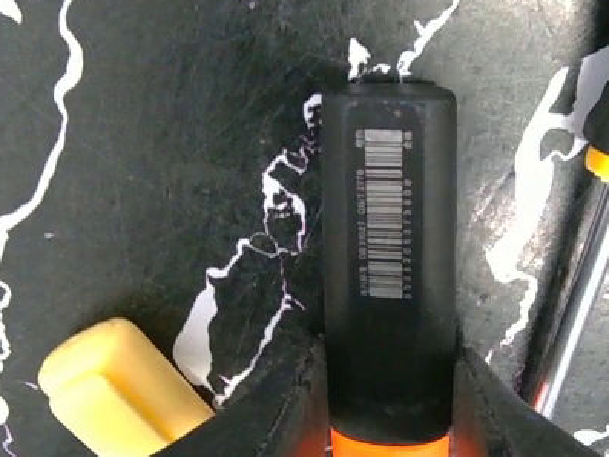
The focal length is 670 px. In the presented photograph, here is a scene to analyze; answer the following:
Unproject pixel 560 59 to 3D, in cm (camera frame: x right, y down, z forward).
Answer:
(4.8, -3.2, 12.0)

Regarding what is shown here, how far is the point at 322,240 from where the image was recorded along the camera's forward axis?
12.7 centimetres

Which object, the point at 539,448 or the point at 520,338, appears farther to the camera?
the point at 520,338

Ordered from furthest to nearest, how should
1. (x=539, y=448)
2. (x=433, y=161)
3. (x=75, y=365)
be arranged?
(x=75, y=365)
(x=433, y=161)
(x=539, y=448)

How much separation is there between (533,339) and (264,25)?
8.7 centimetres

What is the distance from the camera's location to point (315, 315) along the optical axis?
0.477ft

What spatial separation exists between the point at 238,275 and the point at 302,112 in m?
0.037

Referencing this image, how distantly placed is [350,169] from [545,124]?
0.040 metres

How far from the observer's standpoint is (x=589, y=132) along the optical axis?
11.6 centimetres

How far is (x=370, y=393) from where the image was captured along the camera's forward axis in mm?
129

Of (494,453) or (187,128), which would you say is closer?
(494,453)

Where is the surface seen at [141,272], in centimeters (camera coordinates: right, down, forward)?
(-3.3, 0.9, 14.4)

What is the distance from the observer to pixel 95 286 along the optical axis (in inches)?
5.75

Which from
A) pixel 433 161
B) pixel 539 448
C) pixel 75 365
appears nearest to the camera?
pixel 539 448

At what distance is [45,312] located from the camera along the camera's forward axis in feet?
0.490

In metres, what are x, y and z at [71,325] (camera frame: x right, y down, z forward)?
(-0.050, 0.021, 0.150)

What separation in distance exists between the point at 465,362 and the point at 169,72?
0.076 meters

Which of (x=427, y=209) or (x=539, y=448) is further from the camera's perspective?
(x=427, y=209)

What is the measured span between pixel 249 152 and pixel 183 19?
2.6 centimetres

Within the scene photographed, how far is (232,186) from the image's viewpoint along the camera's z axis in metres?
0.135

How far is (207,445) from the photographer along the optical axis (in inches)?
3.43

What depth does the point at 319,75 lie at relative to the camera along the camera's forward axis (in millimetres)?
125

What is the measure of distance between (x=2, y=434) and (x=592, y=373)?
14.1 centimetres
